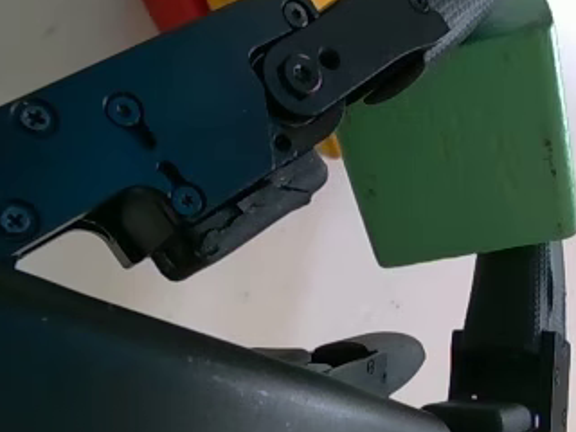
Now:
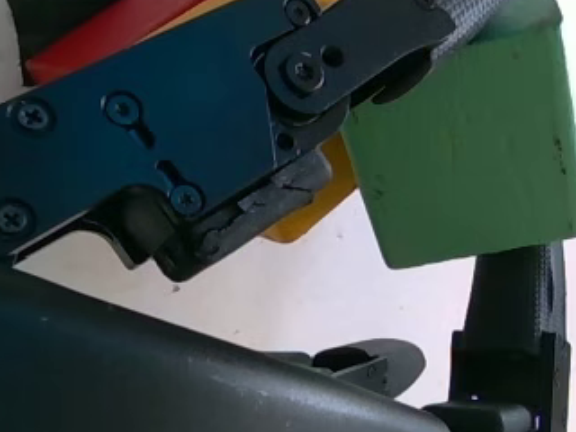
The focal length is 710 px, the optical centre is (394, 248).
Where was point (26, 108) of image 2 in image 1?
on the gripper
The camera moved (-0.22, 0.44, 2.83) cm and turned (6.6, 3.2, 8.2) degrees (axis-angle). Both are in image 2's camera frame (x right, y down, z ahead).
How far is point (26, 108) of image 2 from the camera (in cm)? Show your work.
Match in image 1: it moves with the camera, so can't triangulate
Depth by eye ≈ 7.2 cm
